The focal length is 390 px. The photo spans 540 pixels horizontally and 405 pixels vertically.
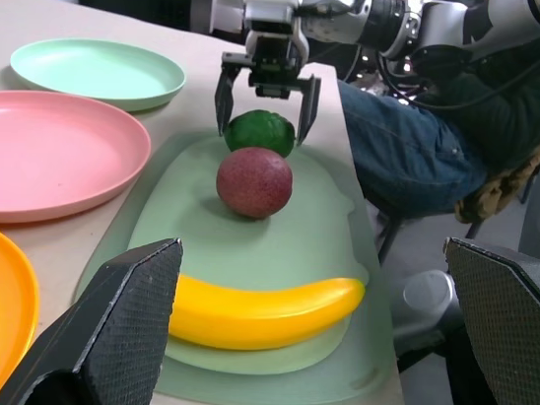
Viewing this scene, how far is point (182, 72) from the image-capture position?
1.682 ft

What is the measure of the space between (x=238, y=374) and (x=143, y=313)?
154 mm

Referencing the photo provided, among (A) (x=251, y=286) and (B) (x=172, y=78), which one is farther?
(B) (x=172, y=78)

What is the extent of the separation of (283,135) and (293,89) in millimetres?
55

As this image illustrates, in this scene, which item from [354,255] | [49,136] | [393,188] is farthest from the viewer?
[393,188]

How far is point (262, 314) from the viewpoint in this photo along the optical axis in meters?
0.212

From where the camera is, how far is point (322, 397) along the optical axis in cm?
20.9

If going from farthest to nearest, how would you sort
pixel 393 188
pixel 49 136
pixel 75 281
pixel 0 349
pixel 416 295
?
pixel 393 188 → pixel 416 295 → pixel 49 136 → pixel 75 281 → pixel 0 349

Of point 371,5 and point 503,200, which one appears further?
point 503,200

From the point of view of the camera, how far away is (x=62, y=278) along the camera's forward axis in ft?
0.788

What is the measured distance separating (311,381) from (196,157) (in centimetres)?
24.1

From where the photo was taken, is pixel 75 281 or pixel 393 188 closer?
pixel 75 281

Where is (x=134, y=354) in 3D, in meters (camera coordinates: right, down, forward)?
(-0.025, 0.028, 0.070)

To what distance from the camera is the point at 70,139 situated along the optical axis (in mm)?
364

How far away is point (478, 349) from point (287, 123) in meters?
0.328

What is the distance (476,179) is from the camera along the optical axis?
905 mm

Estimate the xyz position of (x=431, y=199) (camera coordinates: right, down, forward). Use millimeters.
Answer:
(382, -7, 904)

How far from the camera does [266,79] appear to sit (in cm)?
40.2

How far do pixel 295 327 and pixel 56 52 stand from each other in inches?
20.24

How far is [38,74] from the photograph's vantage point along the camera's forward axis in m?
0.466

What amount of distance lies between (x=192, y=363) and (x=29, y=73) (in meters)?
0.422

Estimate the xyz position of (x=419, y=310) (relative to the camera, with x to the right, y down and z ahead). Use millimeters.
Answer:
(191, 139, 481)

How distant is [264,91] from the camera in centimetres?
41.3
